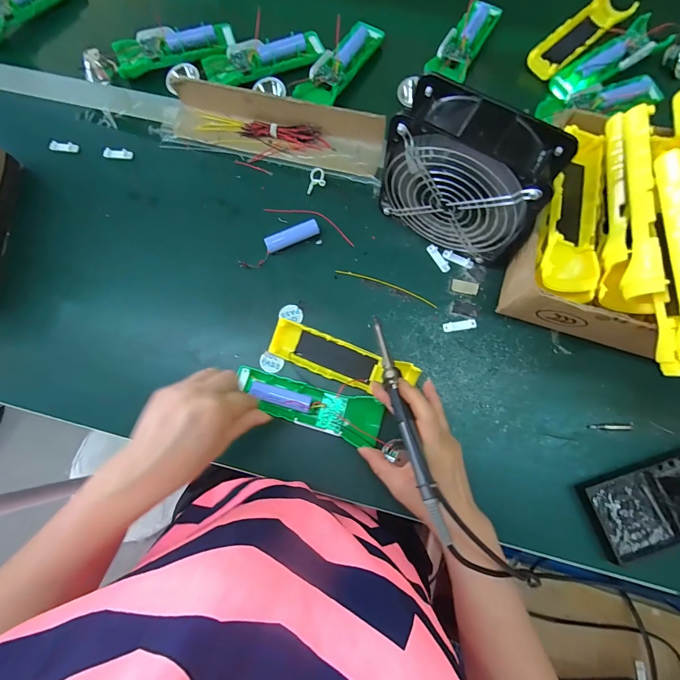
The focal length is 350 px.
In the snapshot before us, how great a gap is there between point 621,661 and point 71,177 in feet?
3.239

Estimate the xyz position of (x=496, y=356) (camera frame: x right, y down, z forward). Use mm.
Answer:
(178, 18, 392)

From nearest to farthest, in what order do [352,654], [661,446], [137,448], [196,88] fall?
[352,654] → [137,448] → [661,446] → [196,88]

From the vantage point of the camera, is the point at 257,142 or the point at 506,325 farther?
the point at 257,142

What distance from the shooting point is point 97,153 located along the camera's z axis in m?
0.475

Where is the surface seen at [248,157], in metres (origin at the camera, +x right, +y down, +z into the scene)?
(-0.122, -0.241, 0.457)

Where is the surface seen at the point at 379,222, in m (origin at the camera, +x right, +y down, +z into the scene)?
(0.049, -0.146, 0.430)

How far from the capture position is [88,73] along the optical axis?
0.507 m

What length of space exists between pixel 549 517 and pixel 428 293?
27.2 cm

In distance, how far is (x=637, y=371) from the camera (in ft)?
1.258

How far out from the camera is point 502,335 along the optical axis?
39.6cm

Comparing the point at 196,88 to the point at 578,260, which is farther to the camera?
the point at 196,88

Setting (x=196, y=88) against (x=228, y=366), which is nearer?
(x=228, y=366)

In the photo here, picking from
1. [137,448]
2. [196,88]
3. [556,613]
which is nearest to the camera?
[137,448]

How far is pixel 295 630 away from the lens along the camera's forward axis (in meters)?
0.184

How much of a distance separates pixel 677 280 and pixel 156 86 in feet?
2.227

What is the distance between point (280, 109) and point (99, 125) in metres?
0.261

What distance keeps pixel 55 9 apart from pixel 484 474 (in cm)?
91.9

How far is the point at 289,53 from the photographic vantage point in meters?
0.484

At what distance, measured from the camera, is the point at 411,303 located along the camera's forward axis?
0.408 m

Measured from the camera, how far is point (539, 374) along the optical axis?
385 millimetres

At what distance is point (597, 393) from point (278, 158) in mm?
476

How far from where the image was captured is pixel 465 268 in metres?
0.414
